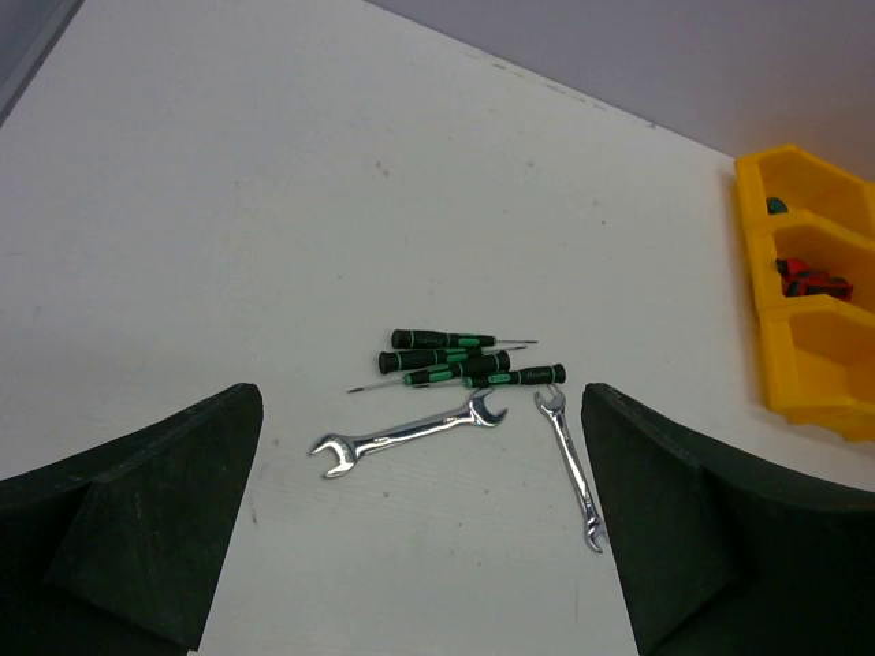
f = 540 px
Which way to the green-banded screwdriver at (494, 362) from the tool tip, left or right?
Right.
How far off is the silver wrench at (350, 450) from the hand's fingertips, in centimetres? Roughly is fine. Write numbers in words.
Twenty-eight centimetres.
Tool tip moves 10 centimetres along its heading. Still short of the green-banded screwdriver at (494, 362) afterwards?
Yes.
